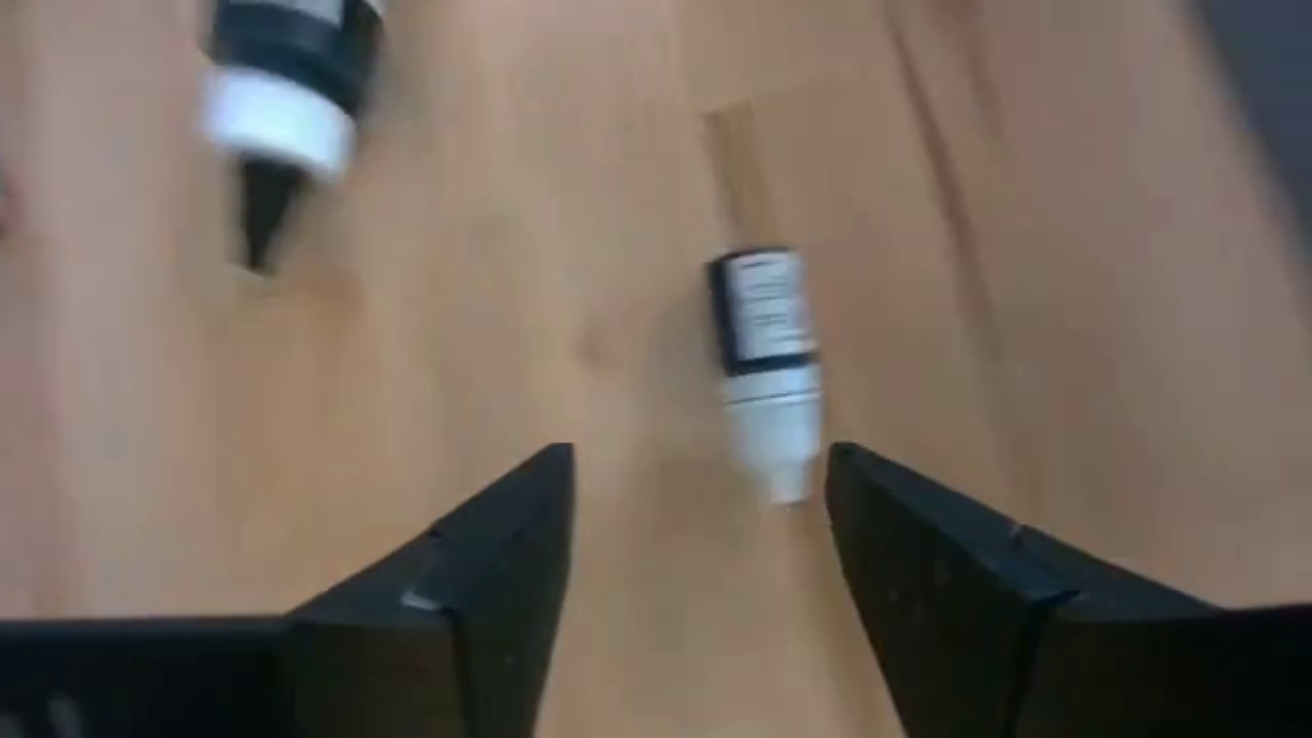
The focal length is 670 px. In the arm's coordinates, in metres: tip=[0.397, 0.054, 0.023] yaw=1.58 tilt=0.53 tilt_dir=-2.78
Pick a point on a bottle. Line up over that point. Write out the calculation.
Bottle: at (294, 48)
Where the gripper would land: (734, 476)
Offset right in the image ≈ -0.087 m
Offset up in the image ≈ 0.090 m
Image right, in the arm's axes = (cos(yaw), sin(yaw)) = (cos(1.58), sin(1.58)) = (-0.009, 1.000)
Image up, in the arm's axes = (-sin(yaw), cos(yaw)) = (-1.000, -0.009)
Move = offset right × image right + offset up × image up = -0.087 × (-0.009, 1.000) + 0.090 × (-1.000, -0.009) = (-0.089, -0.088) m
Target = tip + move = (0.397, 0.054) + (-0.089, -0.088) = (0.308, -0.034) m
Length of the move = √((-0.089)² + (-0.088)²) = 0.125 m
Lined up to begin with (within 0.02 m)? 0.125 ≥ 0.02, so no
